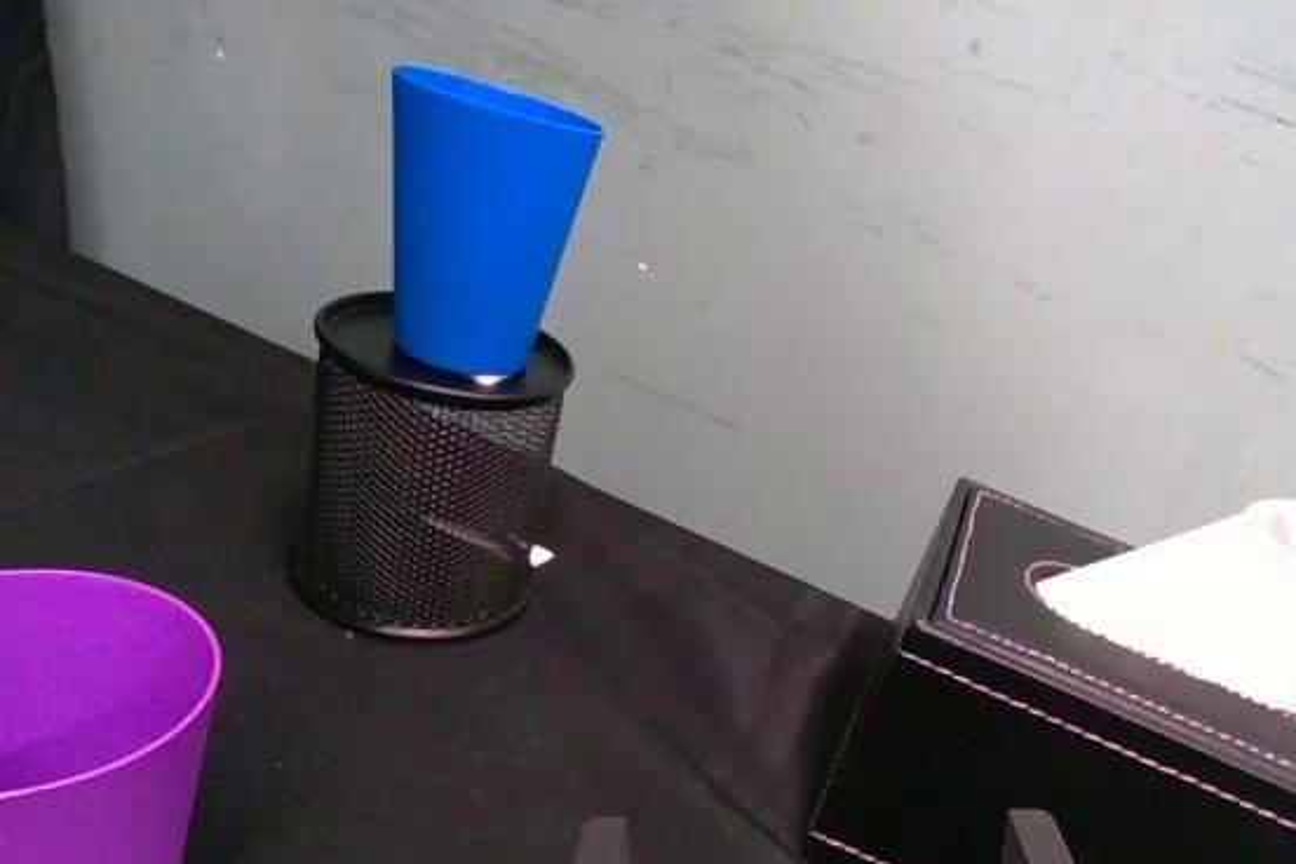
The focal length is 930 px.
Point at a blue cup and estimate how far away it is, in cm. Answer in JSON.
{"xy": [494, 163], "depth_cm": 25.8}
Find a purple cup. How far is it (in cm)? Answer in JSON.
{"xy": [106, 660], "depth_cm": 19.3}
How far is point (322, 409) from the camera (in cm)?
29.7
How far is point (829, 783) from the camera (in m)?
0.289
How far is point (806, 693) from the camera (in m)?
0.369
